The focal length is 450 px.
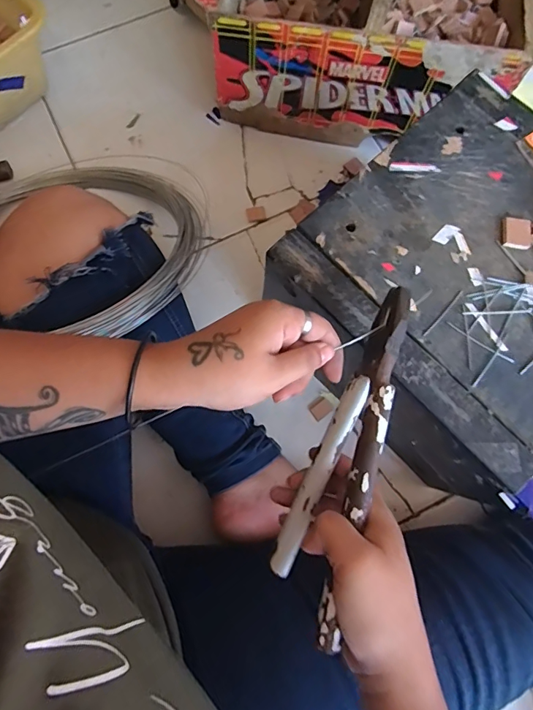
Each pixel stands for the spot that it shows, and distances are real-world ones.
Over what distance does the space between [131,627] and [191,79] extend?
26.82 inches

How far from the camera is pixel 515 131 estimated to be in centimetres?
39.2

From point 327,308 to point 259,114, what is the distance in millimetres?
371

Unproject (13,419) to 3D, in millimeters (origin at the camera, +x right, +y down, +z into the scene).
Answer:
(-150, 37, 261)

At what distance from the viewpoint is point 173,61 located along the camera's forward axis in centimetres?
63.6

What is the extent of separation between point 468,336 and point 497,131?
19.5 cm

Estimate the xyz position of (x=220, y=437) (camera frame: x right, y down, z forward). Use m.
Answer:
(-0.048, 0.083, 0.466)

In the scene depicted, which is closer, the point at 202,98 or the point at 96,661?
the point at 96,661

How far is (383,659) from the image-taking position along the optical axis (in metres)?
0.242

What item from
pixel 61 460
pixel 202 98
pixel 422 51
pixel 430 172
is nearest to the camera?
pixel 61 460

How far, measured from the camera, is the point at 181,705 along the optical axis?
0.208 meters

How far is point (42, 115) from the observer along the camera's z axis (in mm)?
596

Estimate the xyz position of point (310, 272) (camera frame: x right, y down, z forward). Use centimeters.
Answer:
(3.5, -6.8, 35.9)

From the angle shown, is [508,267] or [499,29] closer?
[508,267]

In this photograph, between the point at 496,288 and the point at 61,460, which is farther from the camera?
the point at 496,288

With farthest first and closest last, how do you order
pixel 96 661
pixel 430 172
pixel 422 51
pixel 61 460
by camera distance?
pixel 422 51 → pixel 430 172 → pixel 61 460 → pixel 96 661

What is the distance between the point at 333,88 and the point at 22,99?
0.424m

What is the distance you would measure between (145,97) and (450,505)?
0.677 m

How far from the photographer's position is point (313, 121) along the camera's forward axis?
1.888ft

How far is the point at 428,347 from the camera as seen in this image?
35.3 centimetres

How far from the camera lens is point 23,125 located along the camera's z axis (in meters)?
0.596

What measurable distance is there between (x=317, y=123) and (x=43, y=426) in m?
0.514

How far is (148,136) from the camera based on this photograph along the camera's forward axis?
606 mm
